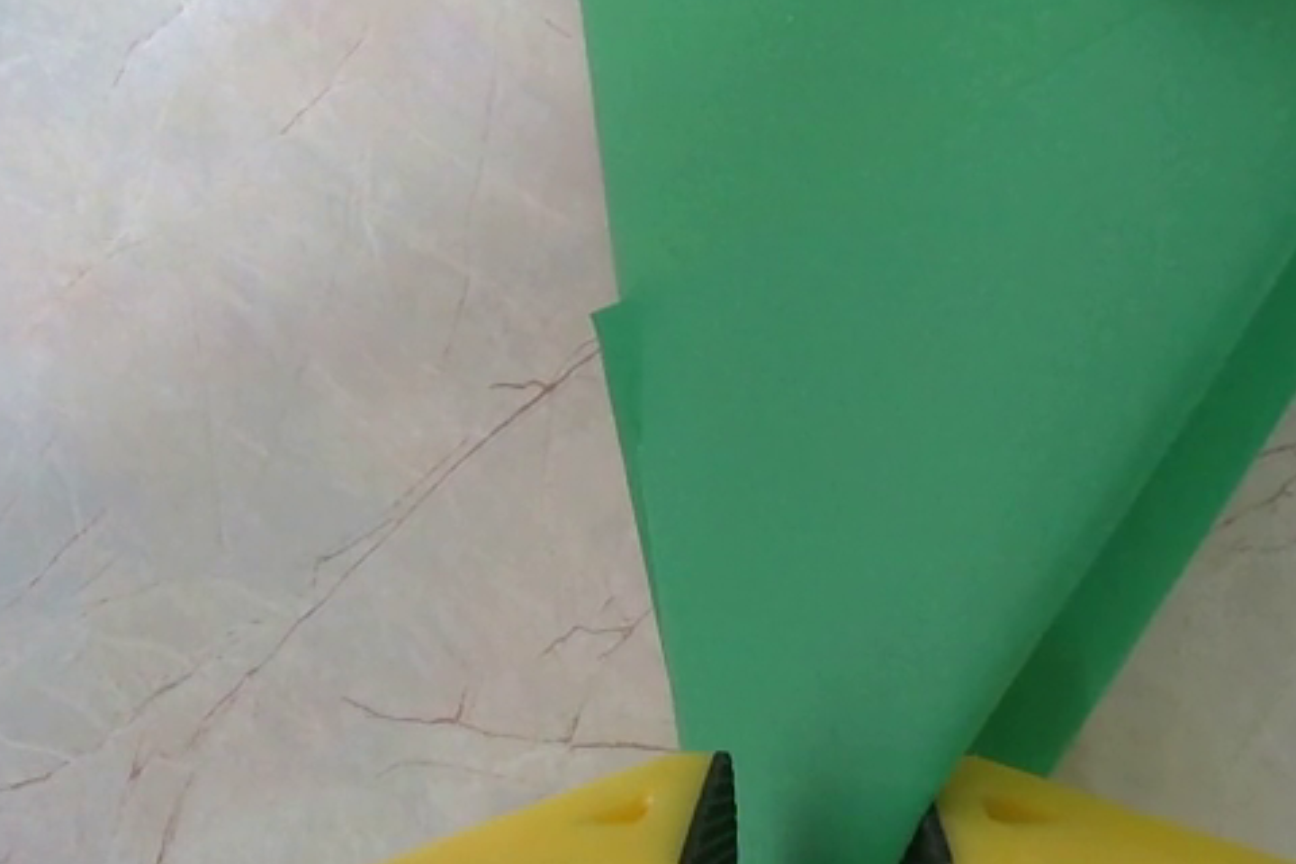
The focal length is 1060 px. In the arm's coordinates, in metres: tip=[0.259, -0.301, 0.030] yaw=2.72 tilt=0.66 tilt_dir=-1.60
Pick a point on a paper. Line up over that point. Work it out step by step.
Paper: at (957, 244)
Spot straight below the gripper: (821, 804)
Offset right in the image ≈ 0.014 m
Offset up in the image ≈ 0.049 m
Image right, in the arm's axes = (cos(yaw), sin(yaw)) = (cos(2.72), sin(2.72)) = (-0.912, 0.409)
Image up, in the arm's axes = (-sin(yaw), cos(yaw)) = (-0.409, -0.912)
Move = offset right * image right + offset up * image up = 0.014 * (-0.912, 0.409) + 0.049 * (-0.409, -0.912) = (-0.033, -0.039) m
New position = tip + move = (0.259, -0.301) + (-0.033, -0.039) = (0.226, -0.340) m
Length of the move = sqrt((-0.033)^2 + (-0.039)^2) = 0.051 m
Lined up already (within 0.02 m)? 0.051 >= 0.02, so no
